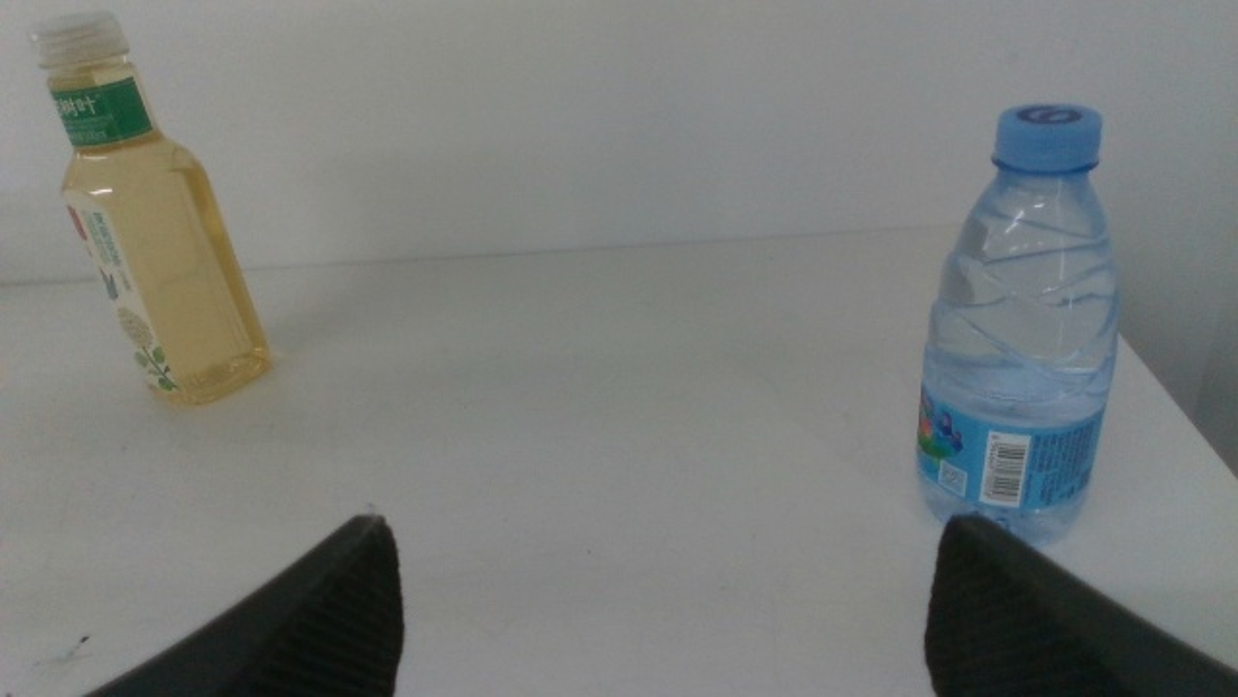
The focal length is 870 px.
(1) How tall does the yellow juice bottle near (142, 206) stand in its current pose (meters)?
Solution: 0.199 m.
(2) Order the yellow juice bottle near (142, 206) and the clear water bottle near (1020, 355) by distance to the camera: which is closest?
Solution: The clear water bottle.
